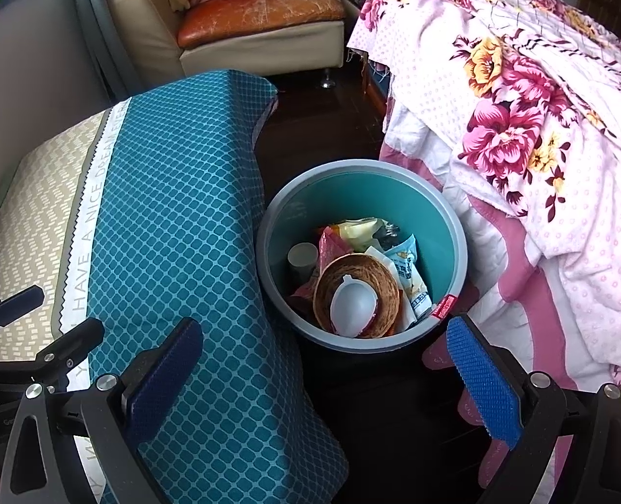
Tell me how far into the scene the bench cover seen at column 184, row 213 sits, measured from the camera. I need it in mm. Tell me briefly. Somewhere near 288 millimeters.
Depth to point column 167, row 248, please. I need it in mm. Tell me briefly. Somewhere near 269 millimeters.
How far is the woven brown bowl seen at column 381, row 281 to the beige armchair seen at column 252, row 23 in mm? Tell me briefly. Estimated: 1006 millimeters.
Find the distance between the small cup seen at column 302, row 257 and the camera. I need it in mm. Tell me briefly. I'd say 404 millimeters.
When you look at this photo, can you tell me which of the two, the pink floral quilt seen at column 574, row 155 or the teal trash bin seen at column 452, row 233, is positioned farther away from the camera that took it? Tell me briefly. The teal trash bin is the more distant one.
